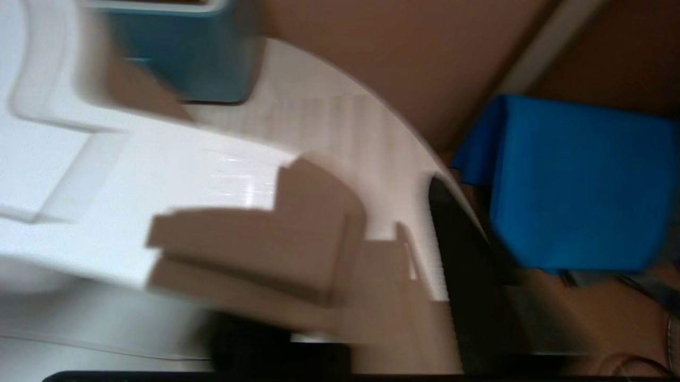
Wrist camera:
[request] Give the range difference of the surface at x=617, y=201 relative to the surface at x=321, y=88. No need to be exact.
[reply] The gap is 188 mm.
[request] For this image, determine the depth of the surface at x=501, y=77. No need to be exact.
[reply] 530 mm or so.
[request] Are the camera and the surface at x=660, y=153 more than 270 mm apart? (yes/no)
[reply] yes
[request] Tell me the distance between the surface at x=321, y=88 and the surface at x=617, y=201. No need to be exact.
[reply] I get 472 mm.
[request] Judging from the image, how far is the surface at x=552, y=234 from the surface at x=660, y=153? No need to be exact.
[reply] Around 212 mm.
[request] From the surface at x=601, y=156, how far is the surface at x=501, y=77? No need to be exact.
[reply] 184 mm
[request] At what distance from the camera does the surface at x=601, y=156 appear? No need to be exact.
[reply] Estimated at 491 mm.
